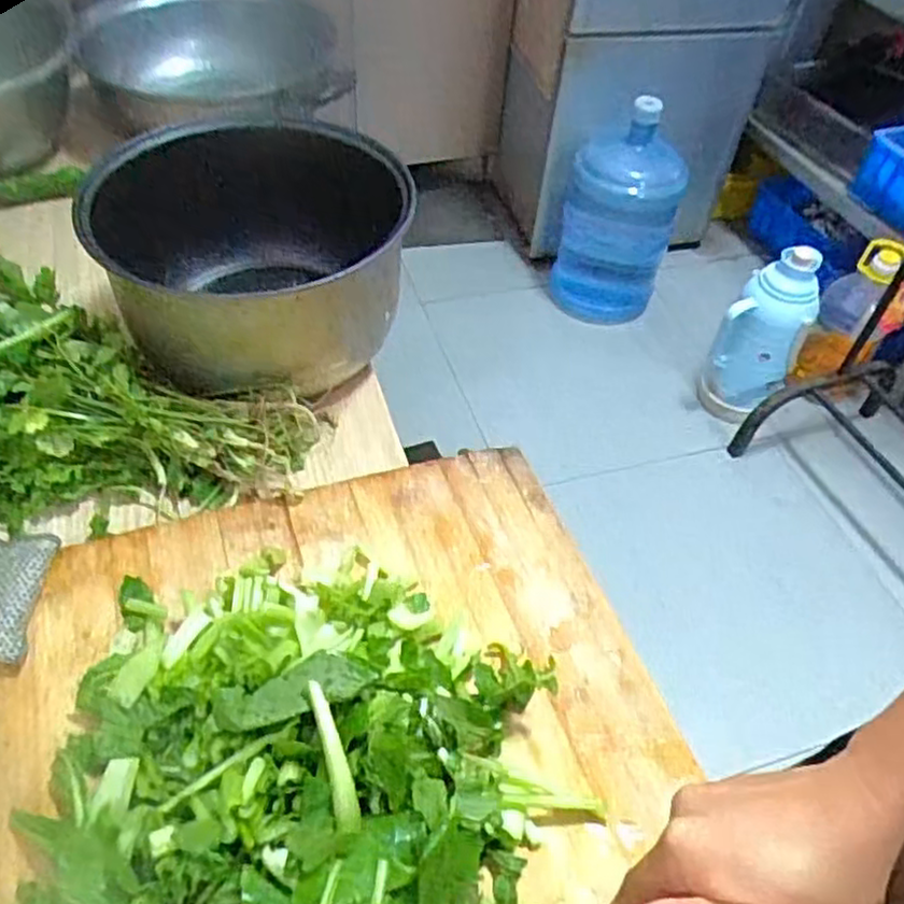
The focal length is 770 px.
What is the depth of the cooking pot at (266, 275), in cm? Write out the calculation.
Endpoints: (72, 224), (412, 224)
Actual size ≈ 26.4 cm
Size in pixels = 412 − 72 = 340 px
Depth = focal length × actual size / size in pixels = 770 × 26.4 / 340 = 59.8 cm
